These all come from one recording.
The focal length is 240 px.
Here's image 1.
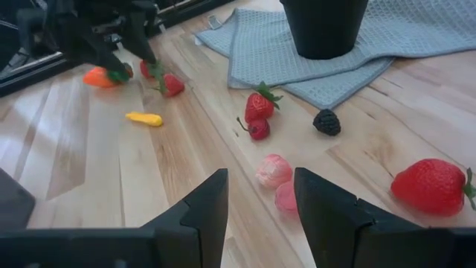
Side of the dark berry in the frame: right.
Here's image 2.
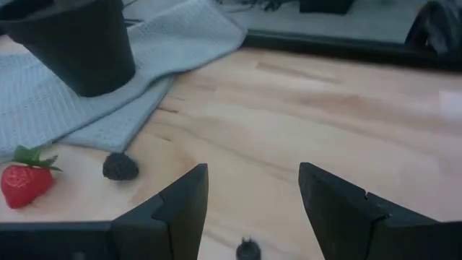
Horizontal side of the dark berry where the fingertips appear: right
